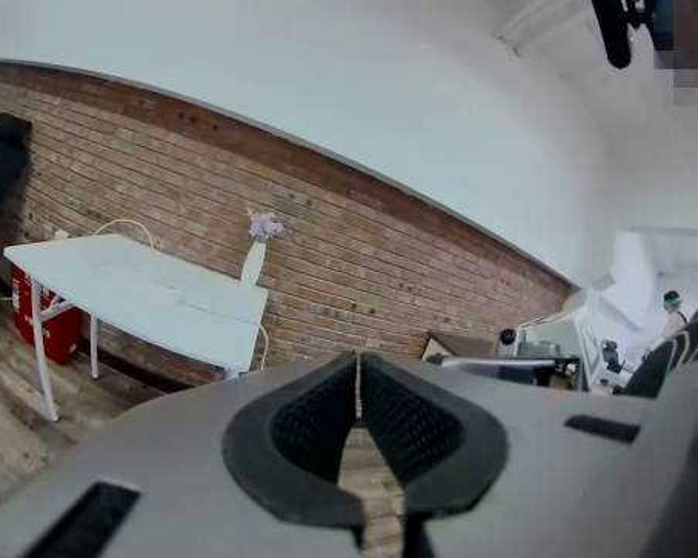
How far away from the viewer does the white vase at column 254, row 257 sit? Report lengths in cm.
Somewhere near 94.4 cm.
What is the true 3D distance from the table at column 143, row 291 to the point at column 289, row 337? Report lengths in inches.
Around 28.6 in.
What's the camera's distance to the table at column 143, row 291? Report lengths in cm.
The depth is 56.1 cm.
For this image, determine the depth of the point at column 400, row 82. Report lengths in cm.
Estimated at 86.0 cm.
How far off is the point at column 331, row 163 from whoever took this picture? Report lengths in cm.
101.8 cm, roughly.
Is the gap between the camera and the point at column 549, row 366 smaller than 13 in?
Yes.
